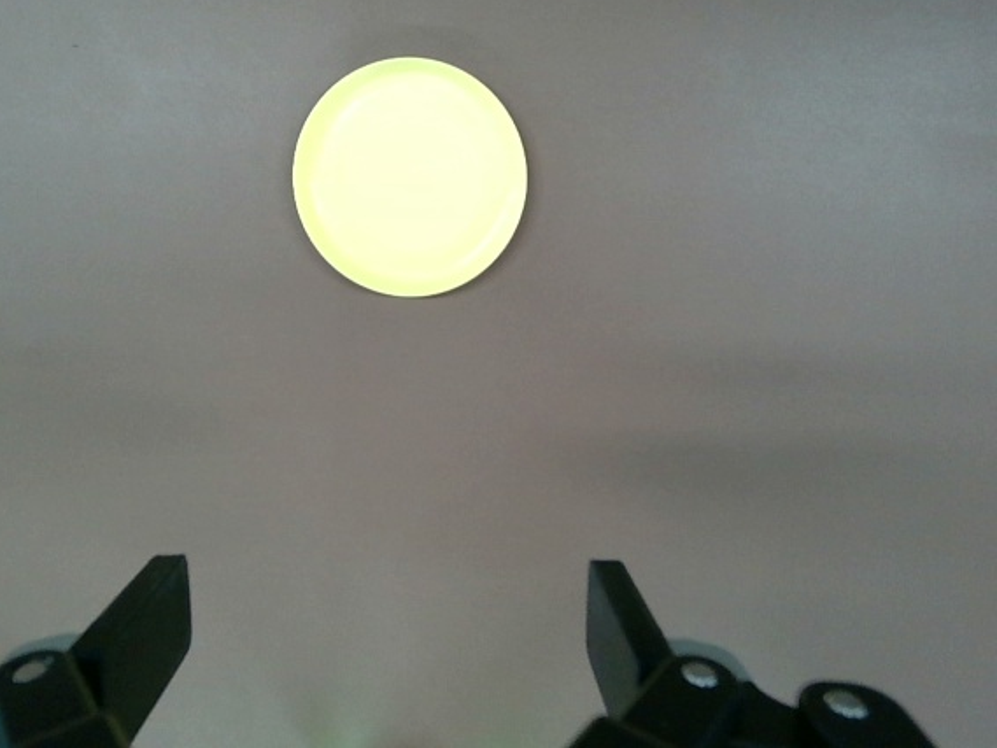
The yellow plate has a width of 18.6 cm.
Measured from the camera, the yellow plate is 54.6 cm away.
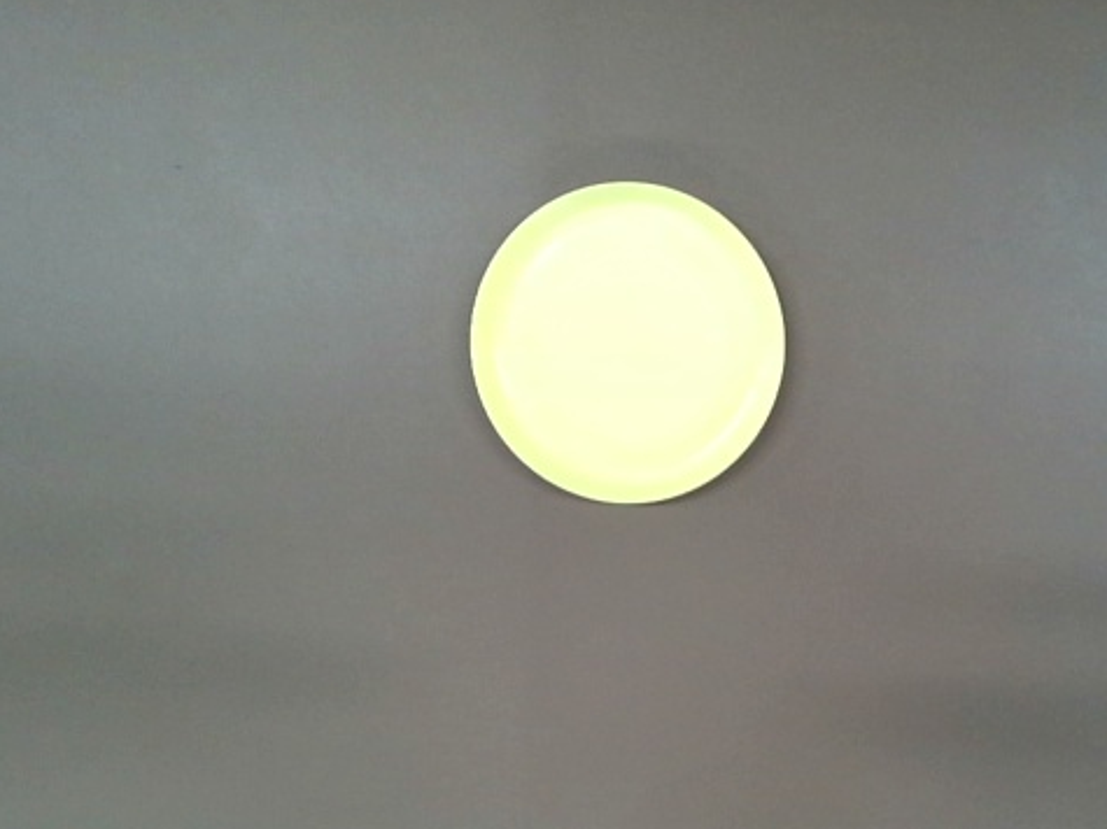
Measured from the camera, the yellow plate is 54.0 cm away.
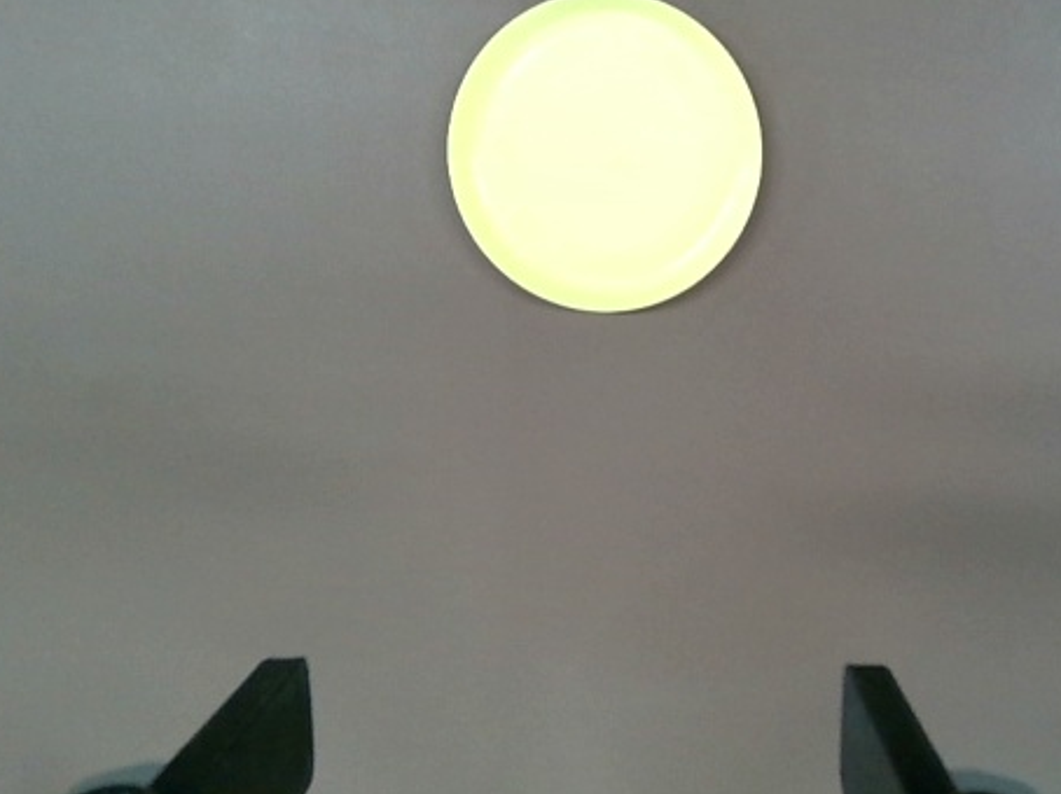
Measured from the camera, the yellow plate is 54.1 cm away.
